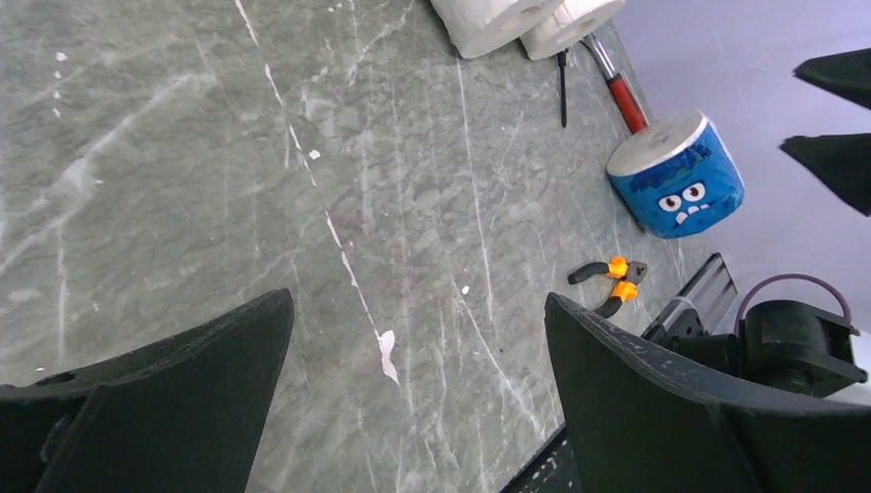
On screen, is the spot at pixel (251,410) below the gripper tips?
Yes.
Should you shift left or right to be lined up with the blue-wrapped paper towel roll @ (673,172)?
Right.
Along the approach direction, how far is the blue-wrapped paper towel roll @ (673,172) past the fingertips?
27.3 centimeters.
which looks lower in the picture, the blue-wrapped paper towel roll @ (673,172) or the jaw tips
The jaw tips.
